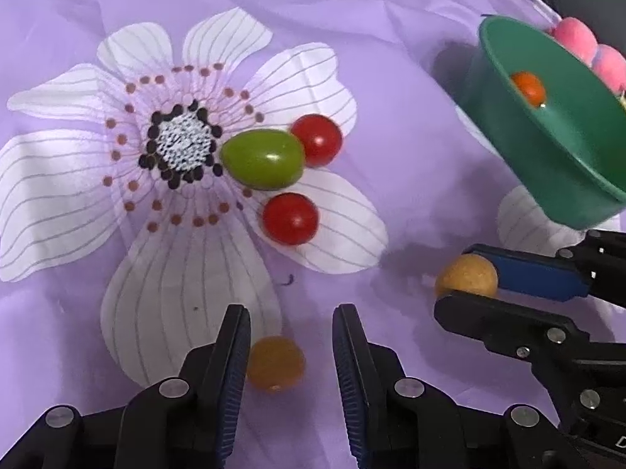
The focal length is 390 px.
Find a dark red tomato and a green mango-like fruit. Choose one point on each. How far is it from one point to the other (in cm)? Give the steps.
Dark red tomato: pixel (290, 219), depth ≈ 19.3 cm
Green mango-like fruit: pixel (263, 160), depth ≈ 20.2 cm
Gap across the image ≈ 3.4 cm
Depth gap = 20.2 - 19.3 = 0.9 cm
Total distance = √(gap across the image² + depth gap²) = √(3.4² + 0.9²) = 3.5 cm
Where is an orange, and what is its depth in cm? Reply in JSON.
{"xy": [277, 364], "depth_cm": 15.2}
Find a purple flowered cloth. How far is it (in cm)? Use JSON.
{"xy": [21, 225], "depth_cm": 14.4}
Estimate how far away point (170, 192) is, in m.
0.201
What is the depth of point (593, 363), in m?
0.087
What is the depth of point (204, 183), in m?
0.210
